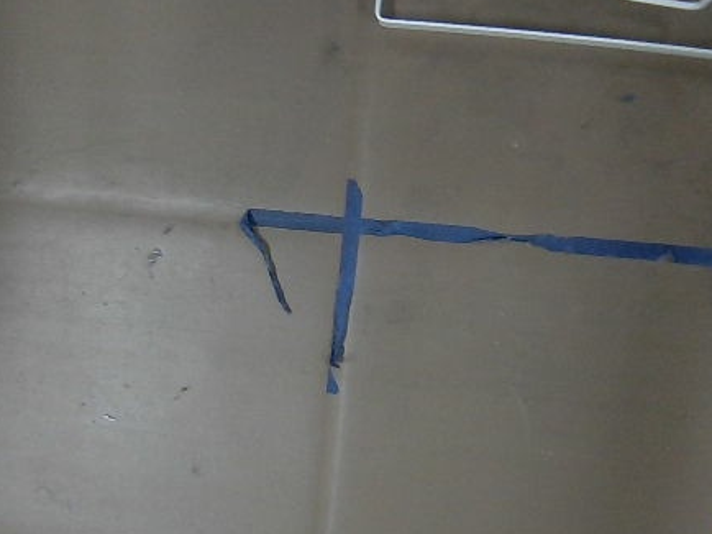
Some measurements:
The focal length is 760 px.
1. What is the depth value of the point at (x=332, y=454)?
I'd estimate 46.0 cm.
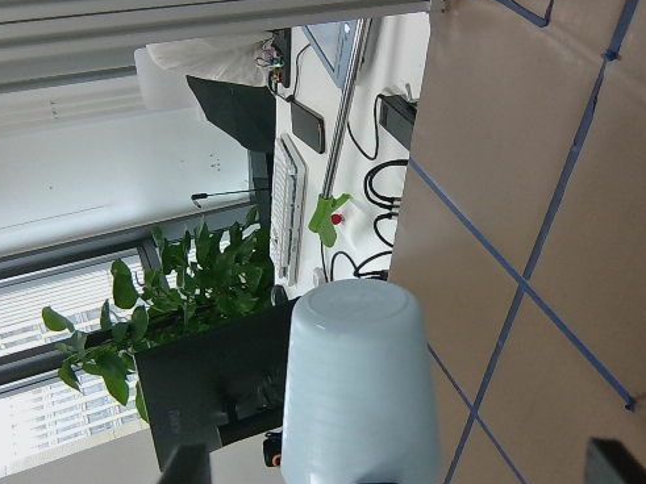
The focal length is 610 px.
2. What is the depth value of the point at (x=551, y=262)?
I'd estimate 57.4 cm.
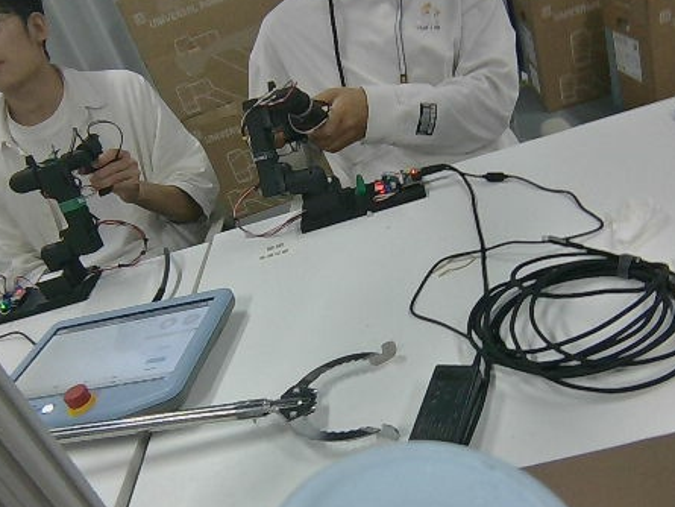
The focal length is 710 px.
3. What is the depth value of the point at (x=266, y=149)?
I'd estimate 106.8 cm.
